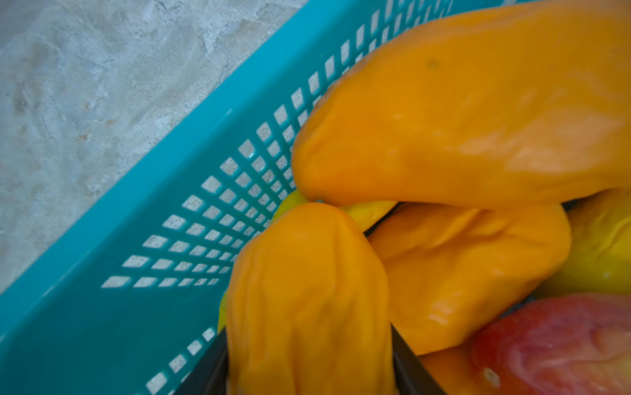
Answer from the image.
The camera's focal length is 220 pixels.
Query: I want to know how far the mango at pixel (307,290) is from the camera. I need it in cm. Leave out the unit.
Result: 6.7
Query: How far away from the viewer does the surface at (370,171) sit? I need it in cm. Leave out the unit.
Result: 8.9
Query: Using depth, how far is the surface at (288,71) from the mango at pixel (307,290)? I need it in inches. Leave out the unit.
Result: 3.1
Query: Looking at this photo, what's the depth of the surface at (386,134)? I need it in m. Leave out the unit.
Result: 0.084
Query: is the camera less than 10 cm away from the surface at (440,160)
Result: Yes.
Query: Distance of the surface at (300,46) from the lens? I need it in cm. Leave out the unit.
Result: 8.8
